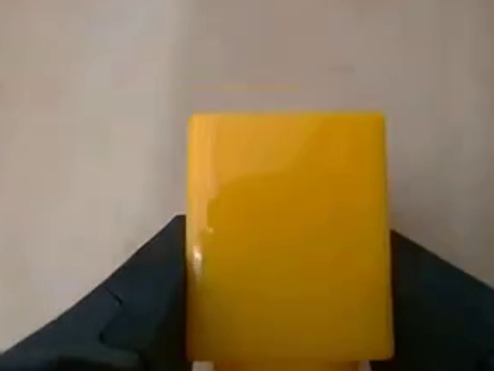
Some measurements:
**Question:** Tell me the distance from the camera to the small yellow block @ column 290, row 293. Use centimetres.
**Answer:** 7.9 centimetres.

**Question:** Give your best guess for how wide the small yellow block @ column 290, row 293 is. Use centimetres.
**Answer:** 3.0 centimetres.

